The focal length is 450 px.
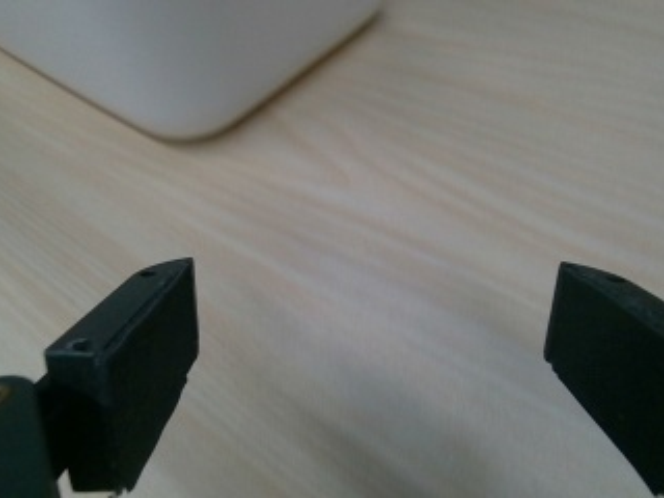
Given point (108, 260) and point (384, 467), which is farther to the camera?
point (108, 260)

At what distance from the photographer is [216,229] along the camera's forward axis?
180 millimetres

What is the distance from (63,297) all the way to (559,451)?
0.565 feet

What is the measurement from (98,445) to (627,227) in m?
0.187

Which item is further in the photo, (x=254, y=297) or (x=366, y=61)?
(x=366, y=61)

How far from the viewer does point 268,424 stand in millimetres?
136

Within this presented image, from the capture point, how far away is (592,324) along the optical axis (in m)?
0.081

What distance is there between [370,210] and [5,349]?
140 mm

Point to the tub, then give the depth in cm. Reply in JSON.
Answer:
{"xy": [189, 63], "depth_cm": 16.8}

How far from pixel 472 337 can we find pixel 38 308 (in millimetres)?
154

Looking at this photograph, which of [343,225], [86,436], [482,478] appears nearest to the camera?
[86,436]

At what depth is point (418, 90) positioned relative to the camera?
22.5 cm

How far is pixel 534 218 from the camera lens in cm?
17.7

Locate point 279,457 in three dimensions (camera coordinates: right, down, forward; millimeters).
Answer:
(-15, 61, 131)

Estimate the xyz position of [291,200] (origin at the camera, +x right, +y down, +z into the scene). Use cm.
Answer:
(-1.7, -2.0, 18.7)

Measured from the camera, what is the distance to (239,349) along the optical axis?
150 mm

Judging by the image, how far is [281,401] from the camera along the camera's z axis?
0.460 feet

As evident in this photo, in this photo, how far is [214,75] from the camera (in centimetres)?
17.8
